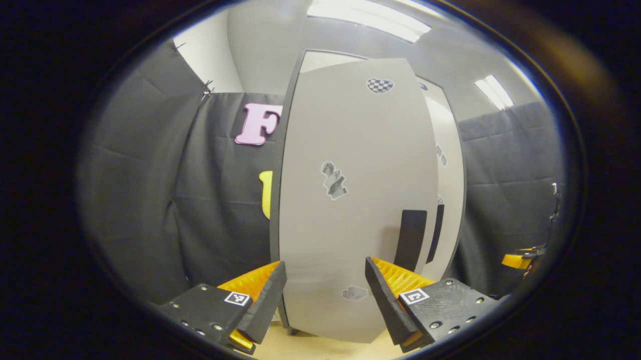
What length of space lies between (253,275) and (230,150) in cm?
99.9

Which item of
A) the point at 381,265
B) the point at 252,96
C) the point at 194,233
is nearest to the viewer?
the point at 381,265

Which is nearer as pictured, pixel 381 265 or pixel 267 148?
pixel 381 265

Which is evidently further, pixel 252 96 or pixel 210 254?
pixel 252 96

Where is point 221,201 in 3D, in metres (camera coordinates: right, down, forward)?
(-0.595, 0.136, 0.827)

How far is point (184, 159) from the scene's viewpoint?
744 millimetres

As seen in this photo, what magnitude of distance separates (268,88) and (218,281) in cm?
321.7

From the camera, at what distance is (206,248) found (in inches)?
28.48

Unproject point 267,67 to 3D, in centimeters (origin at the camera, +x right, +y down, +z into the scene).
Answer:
(-86.0, -209.5, 184.1)

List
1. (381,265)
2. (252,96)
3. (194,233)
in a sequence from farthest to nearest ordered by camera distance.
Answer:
1. (252,96)
2. (194,233)
3. (381,265)

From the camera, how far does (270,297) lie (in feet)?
0.275

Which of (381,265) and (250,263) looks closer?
(381,265)

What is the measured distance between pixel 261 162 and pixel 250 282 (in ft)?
3.121

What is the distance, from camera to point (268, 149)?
0.987 metres

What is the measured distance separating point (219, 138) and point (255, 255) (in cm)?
89.5

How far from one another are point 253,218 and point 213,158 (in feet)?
1.667

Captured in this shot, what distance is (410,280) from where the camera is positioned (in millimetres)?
84

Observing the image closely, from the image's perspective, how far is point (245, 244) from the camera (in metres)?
0.838

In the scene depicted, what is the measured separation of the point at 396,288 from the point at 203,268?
1.138 meters

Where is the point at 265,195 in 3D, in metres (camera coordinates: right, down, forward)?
(-0.333, 0.096, 0.930)

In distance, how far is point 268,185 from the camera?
94.1 cm

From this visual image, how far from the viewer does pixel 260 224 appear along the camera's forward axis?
0.896 meters

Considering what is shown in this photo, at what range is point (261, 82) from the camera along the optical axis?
86.58 inches
